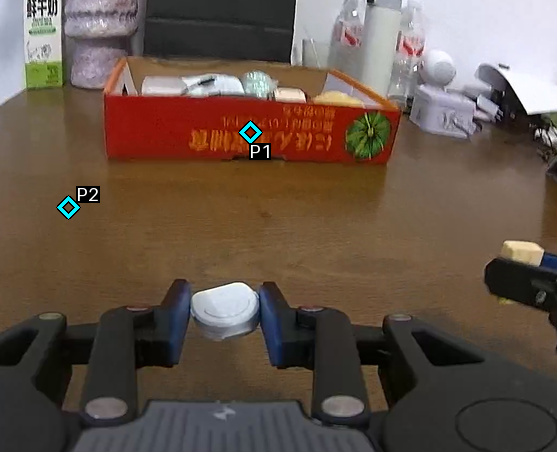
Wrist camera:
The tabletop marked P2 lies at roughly 0.30 m from the camera.
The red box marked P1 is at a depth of 0.40 m.
